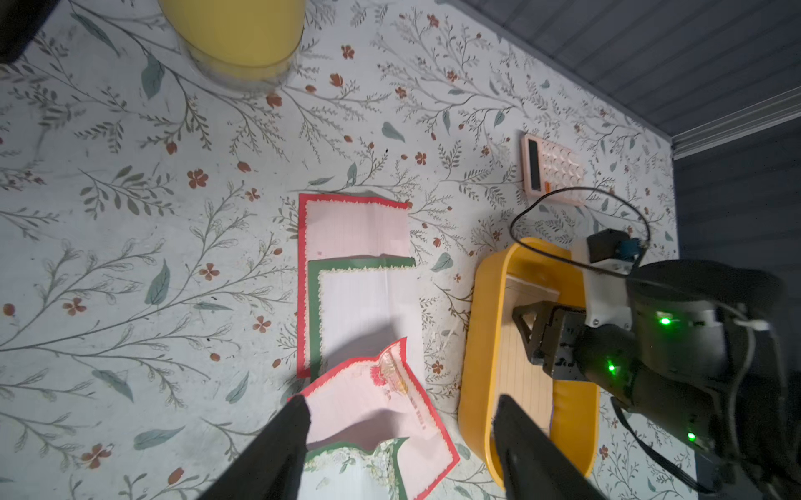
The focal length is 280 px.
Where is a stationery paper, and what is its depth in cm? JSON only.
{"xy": [363, 292], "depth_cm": 29.1}
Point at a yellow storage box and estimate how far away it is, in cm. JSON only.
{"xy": [574, 424], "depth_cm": 33.5}
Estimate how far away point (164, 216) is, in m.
0.237
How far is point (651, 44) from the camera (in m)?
0.467
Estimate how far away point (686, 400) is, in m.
0.185
